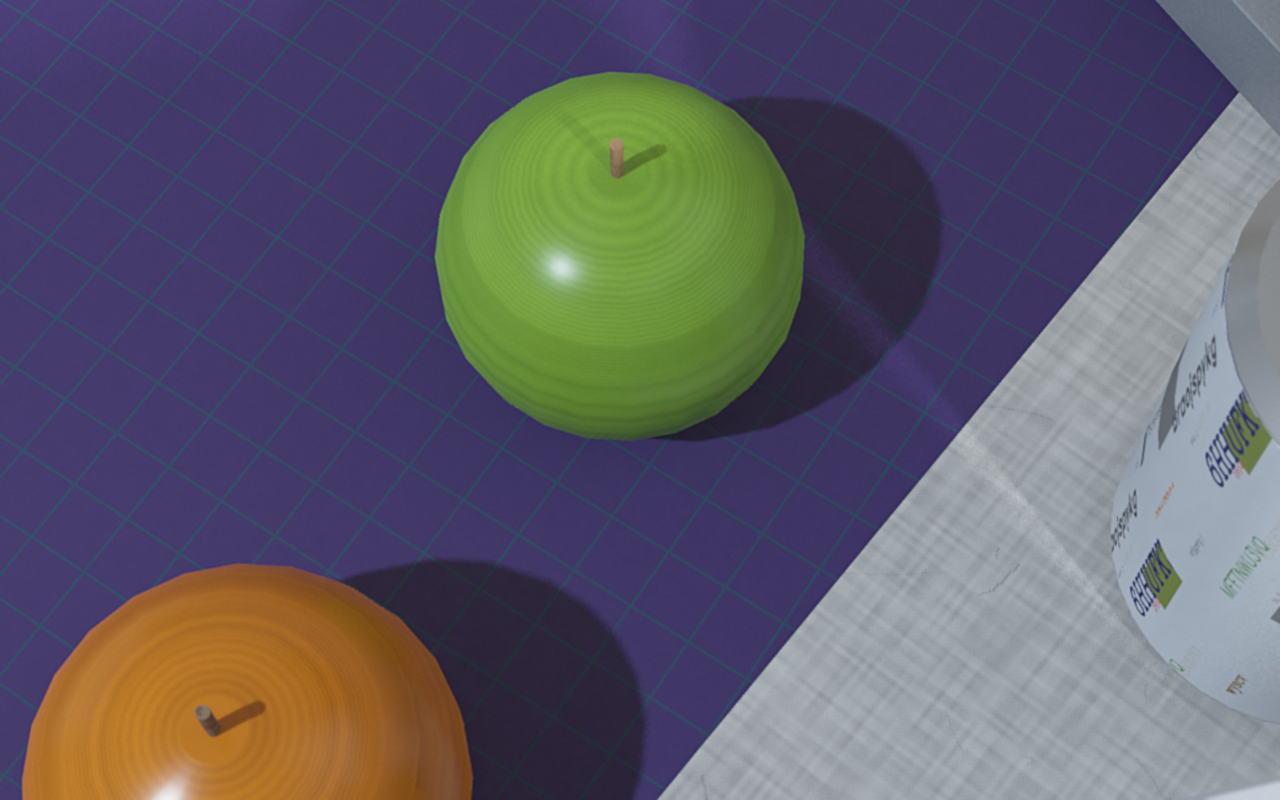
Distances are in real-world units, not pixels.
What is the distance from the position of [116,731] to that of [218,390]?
0.116 meters

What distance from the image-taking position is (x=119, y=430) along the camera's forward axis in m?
0.471

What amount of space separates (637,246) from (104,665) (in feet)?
0.392

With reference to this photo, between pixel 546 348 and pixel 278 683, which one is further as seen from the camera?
pixel 546 348

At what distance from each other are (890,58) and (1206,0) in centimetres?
6.9

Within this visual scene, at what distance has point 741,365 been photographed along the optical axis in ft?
1.418

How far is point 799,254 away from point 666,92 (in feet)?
0.133

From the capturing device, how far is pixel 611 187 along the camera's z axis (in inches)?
16.44

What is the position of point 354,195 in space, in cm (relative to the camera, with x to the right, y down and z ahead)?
(-6.2, -4.4, 49.3)

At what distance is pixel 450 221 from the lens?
0.435m

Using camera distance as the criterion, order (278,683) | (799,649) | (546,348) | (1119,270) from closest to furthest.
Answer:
(278,683) < (546,348) < (799,649) < (1119,270)

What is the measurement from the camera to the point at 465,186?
0.432 m

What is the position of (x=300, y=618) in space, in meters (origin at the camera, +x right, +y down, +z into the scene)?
(-0.057, 0.037, 0.385)

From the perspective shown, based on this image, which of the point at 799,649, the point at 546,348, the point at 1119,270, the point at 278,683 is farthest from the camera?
the point at 1119,270

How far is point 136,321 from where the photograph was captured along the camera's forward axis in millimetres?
482

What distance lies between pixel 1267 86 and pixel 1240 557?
0.142m

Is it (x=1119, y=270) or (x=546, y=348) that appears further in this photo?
(x=1119, y=270)

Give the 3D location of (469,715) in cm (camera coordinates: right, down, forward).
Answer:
(-3.3, 6.2, 44.6)

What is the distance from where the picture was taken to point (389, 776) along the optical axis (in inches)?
14.86

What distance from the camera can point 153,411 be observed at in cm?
47.3

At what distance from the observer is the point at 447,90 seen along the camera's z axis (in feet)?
1.654

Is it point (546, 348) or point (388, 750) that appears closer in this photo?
point (388, 750)

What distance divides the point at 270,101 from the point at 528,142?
100 millimetres
